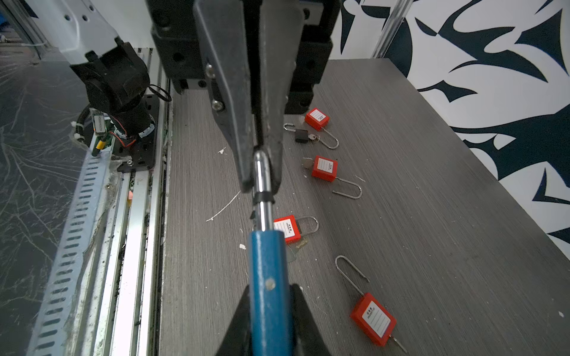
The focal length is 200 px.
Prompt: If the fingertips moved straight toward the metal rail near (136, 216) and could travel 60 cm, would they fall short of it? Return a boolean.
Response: False

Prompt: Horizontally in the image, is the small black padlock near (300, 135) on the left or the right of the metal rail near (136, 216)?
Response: Right.

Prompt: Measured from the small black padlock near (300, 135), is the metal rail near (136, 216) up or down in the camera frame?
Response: Down.

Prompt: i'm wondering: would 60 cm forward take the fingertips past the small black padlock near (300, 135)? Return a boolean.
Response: True

